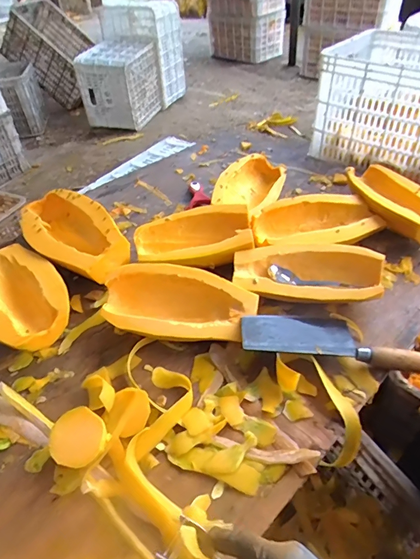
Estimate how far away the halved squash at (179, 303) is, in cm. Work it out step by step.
Edge pixels: (107, 291), (256, 314)
Physical size: about 24.2 cm
Apparent size = sqrt((256 - 107)^2 + (314 - 291)^2) = 151 px
Focal length: about 400 px
Depth = focal length * physical size / apparent size = 400 * 24.2 / 151 = 64.1 cm
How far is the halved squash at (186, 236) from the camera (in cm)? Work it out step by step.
Edge pixels: (136, 252), (250, 226)
Physical size: about 22.0 cm
Apparent size = sqrt((250 - 136)^2 + (252 - 226)^2) = 117 px
Depth = focal length * physical size / apparent size = 400 * 22.0 / 117 = 75.2 cm
